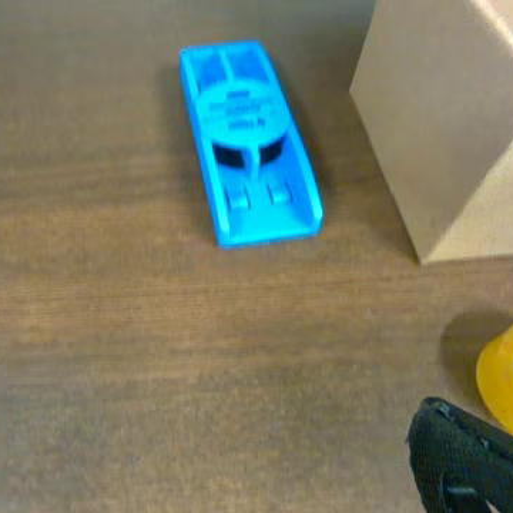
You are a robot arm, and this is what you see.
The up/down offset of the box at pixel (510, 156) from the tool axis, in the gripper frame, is 3 centimeters up.
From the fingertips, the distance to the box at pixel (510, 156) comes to 15 centimeters.
